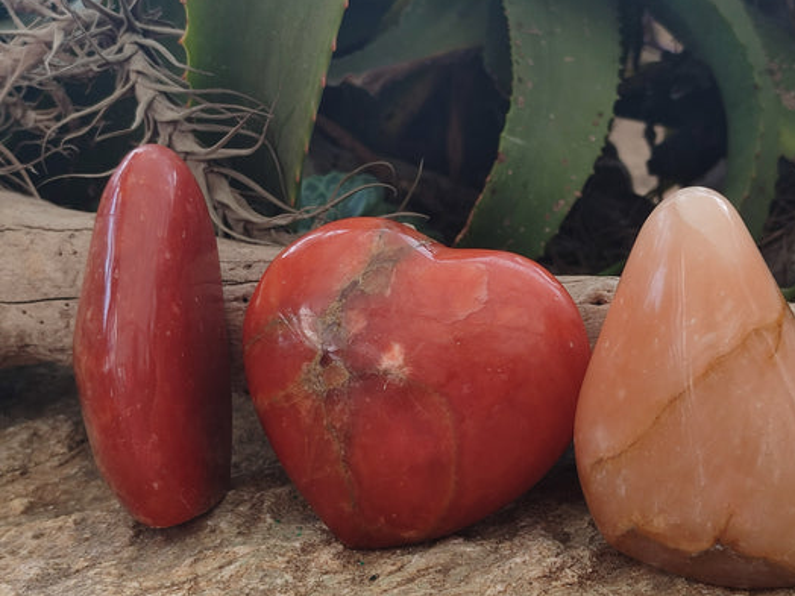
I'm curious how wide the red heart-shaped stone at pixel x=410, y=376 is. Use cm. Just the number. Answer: 10.6
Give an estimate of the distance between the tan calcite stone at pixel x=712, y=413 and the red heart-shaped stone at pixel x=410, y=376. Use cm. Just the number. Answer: 9.2
